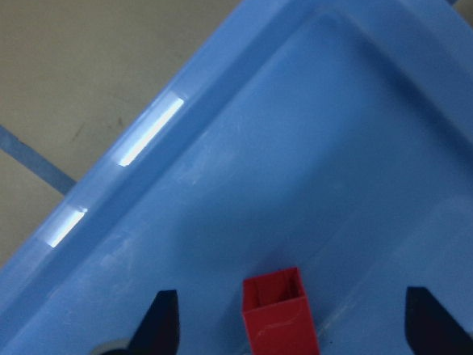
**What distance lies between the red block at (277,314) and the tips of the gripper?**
0.5 inches

